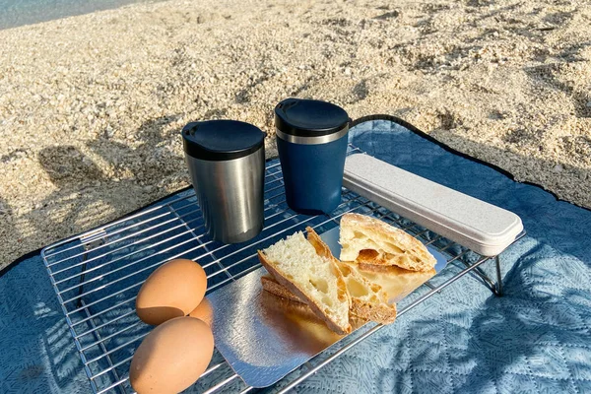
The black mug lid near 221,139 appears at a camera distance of 26.4 in.
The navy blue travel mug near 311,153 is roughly 2.9 in across.
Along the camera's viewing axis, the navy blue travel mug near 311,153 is 28.2 in out.
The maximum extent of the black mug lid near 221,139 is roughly 3.2 in.
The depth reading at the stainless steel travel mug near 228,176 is 26.5 in.
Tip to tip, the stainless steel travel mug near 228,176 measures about 4.9 in.
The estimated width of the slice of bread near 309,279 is 1.9 in.
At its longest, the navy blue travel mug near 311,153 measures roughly 4.9 in.
